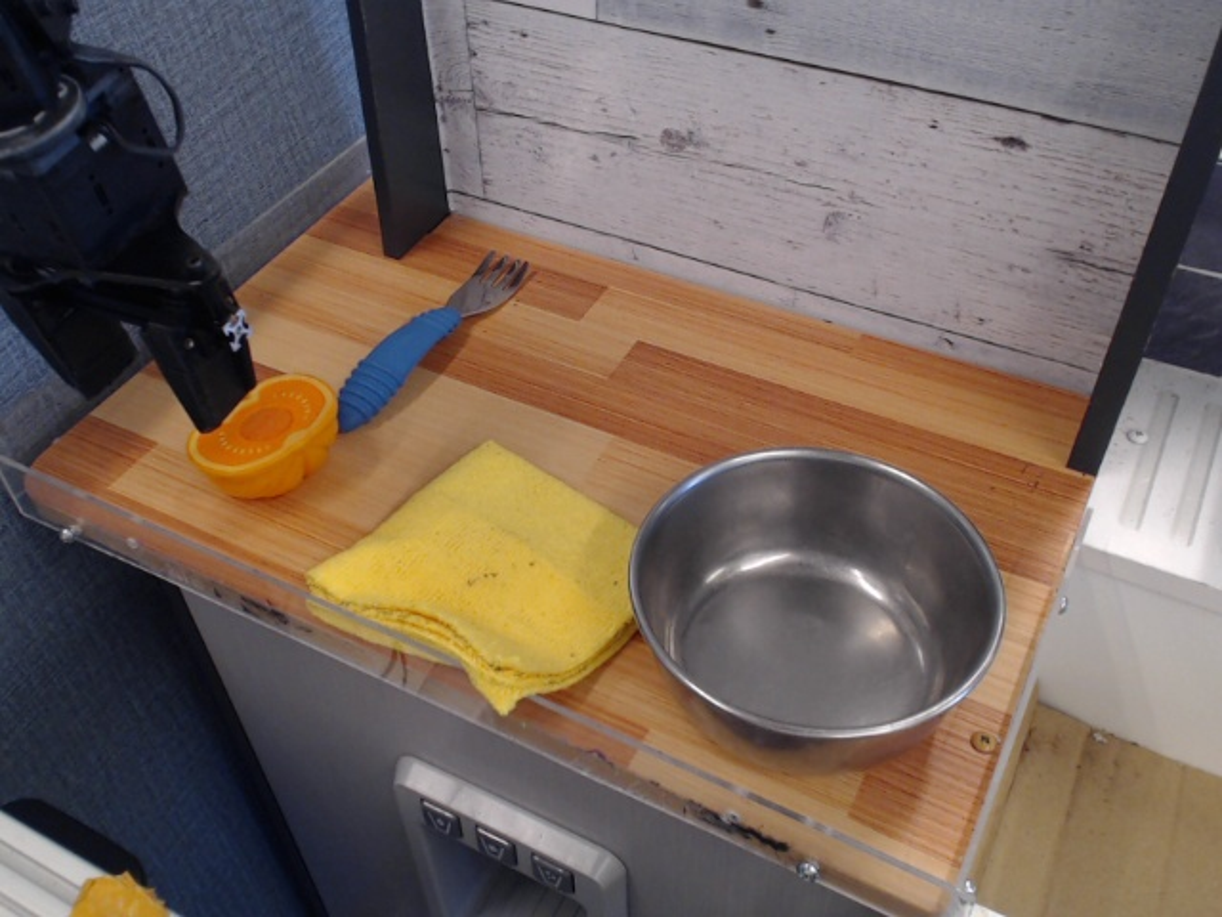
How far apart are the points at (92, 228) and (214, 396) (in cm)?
6.5
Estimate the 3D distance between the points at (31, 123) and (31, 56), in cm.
1.8
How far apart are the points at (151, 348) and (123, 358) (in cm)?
6.9
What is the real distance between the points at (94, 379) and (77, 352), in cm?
1.3
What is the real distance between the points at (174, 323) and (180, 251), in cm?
2.1
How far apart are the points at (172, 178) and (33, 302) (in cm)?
6.2
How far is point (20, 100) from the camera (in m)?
0.309
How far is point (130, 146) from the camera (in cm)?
34.5
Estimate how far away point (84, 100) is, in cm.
32.7
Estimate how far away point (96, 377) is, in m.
0.404
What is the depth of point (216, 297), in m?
0.344
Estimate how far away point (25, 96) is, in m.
0.309
